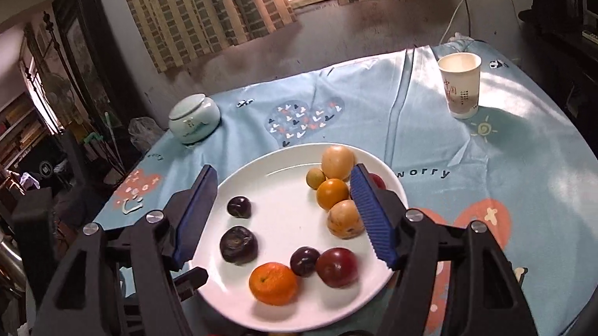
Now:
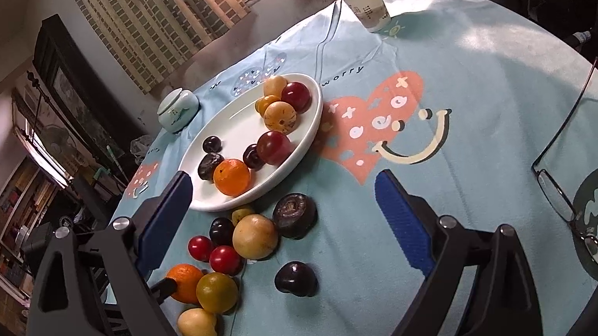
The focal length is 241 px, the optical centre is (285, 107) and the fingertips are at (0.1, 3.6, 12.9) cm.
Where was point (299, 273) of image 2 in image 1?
out of view
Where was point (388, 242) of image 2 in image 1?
out of view
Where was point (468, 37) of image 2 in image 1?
[560, 181]
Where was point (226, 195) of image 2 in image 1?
[259, 300]
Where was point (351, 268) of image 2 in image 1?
out of view
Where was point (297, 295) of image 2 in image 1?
out of view
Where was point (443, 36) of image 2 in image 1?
[536, 166]
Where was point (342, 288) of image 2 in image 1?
out of view
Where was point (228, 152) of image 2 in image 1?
[260, 223]
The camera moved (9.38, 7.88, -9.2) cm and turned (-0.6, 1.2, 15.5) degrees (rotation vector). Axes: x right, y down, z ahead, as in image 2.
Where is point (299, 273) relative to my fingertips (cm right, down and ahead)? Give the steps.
Same point in image 1: out of view, so can't triangulate
Depth ≈ 14.6 cm
Right of the camera ≈ 1.0 cm
Down from the camera ≈ 12.2 cm
Offset = (right, down, depth) − fingertips = (1.0, 12.2, 14.6) − (0.1, 3.6, 12.9) = (0.9, 8.6, 1.7) cm
Between the fingers? no
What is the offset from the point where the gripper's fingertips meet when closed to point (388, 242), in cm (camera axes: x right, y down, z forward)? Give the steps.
Same point in image 1: out of view, so can't triangulate
Depth ≈ 14.1 cm
Right of the camera ≈ 7.4 cm
Down from the camera ≈ 9.7 cm
Offset = (right, down, depth) − fingertips = (7.4, 9.7, 14.1) − (0.1, 3.6, 12.9) = (7.3, 6.1, 1.2) cm
Between the fingers? no
